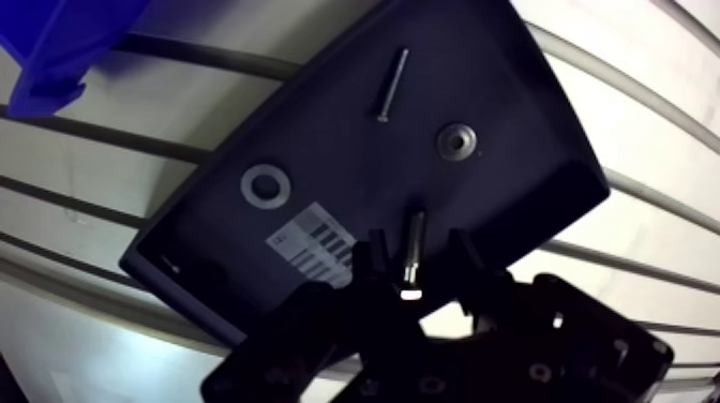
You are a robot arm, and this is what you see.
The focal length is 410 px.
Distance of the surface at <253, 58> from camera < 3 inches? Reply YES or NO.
NO

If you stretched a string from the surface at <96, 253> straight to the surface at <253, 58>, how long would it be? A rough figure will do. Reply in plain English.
Estimated: 6 inches.

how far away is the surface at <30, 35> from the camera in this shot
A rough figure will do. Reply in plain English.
Somewhere near 5 inches.

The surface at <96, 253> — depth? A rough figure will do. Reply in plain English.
Depth: 9 inches.

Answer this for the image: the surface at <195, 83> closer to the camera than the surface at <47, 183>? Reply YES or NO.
YES

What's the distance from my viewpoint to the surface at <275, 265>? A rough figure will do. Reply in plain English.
Estimated at 8 inches.

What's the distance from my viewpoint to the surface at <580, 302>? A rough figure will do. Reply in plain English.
Roughly 5 inches from the viewpoint.

